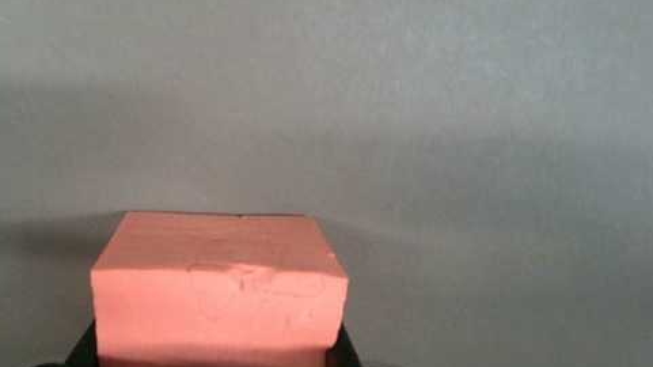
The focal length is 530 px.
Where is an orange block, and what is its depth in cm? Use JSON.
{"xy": [217, 307], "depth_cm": 12.9}
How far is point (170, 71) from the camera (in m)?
0.169
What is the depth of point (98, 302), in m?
0.126
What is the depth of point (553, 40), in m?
0.179
